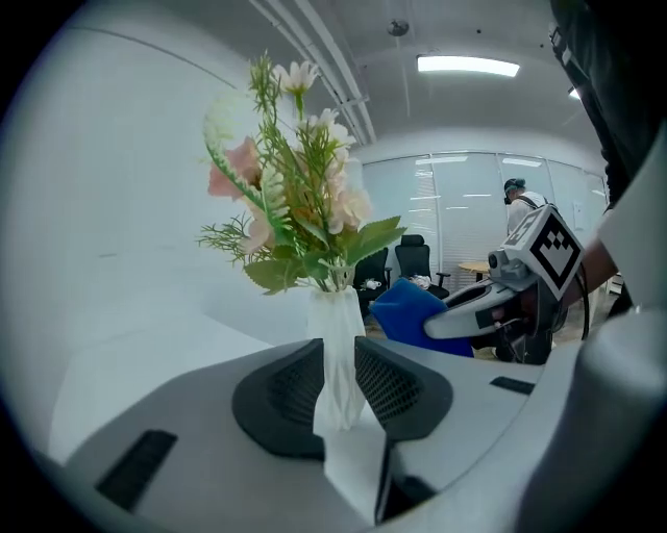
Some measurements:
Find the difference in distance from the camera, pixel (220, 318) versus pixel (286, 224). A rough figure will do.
Roughly 0.6 m.
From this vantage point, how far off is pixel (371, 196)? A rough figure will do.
Roughly 2.2 m.
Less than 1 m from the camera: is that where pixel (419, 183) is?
No.
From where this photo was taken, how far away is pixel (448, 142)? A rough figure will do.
Roughly 1.6 m.
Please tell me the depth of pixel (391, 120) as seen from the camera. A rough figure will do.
Roughly 1.9 m.
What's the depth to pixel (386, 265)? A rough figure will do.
Roughly 2.2 m.
